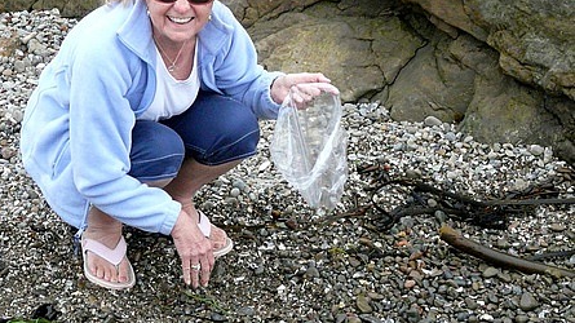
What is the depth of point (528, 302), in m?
3.891
